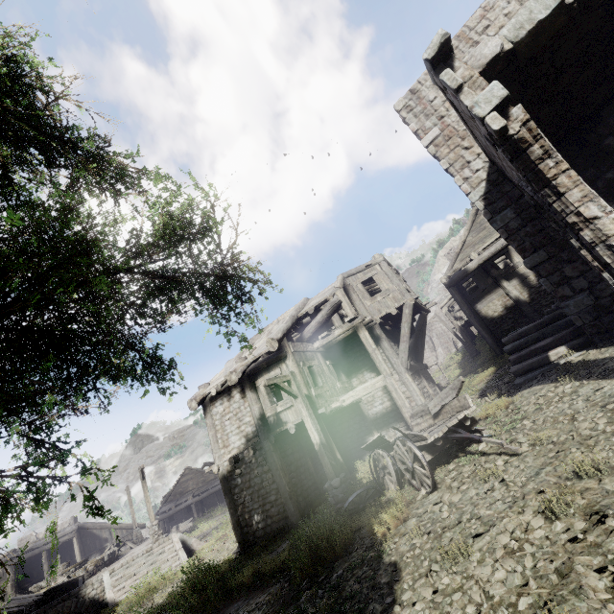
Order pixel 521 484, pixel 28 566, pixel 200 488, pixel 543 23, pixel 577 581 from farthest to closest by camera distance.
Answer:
pixel 200 488 → pixel 28 566 → pixel 543 23 → pixel 521 484 → pixel 577 581

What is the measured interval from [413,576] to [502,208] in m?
10.3

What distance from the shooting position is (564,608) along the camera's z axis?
8.53ft

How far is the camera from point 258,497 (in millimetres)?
11711

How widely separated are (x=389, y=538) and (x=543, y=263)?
8.87 m

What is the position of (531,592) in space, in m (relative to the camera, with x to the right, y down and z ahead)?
(2.14, 2.71, 2.92)

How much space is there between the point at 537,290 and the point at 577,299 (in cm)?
1165

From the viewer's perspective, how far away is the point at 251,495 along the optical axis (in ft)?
39.0

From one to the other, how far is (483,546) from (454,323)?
28577 mm

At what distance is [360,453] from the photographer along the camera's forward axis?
588 inches

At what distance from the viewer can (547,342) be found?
1020 cm

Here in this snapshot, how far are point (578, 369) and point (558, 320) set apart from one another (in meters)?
3.87

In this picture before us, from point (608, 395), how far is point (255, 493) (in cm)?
1120

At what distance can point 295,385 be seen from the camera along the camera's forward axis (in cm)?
1040

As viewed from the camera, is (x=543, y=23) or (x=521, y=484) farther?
(x=543, y=23)

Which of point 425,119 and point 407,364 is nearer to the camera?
point 425,119

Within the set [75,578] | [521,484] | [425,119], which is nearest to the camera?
[521,484]

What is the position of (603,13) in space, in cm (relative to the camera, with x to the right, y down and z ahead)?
(529, -522, 547)

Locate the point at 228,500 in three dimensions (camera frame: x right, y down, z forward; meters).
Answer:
(-3.11, 7.68, 12.20)

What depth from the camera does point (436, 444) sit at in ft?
21.7

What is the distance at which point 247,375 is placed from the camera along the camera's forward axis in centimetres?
1291

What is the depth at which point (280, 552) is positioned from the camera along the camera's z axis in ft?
29.1

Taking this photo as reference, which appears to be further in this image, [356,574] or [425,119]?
[425,119]
